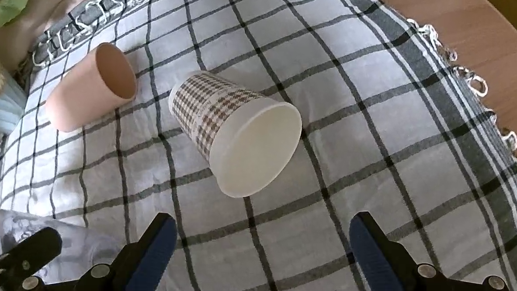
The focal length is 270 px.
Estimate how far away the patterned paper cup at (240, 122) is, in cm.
17.3
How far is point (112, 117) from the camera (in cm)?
27.6
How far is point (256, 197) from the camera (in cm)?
20.4
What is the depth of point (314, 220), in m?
0.188
